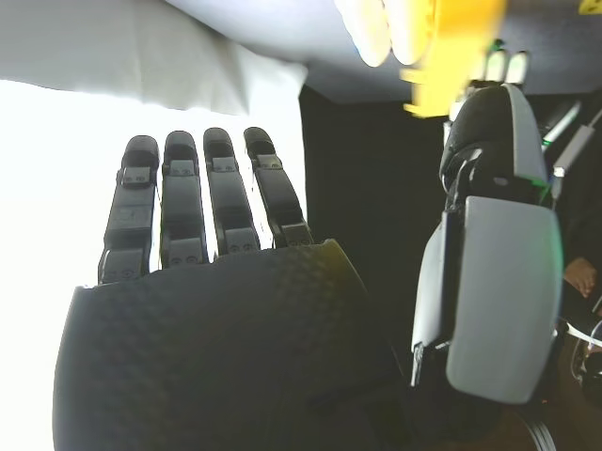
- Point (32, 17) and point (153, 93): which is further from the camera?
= point (153, 93)
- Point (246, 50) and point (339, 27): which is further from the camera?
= point (246, 50)
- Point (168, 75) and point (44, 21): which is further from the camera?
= point (168, 75)
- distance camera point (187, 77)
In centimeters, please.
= 42.7
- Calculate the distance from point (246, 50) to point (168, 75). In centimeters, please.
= 18.3
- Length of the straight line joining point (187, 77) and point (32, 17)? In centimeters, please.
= 18.1
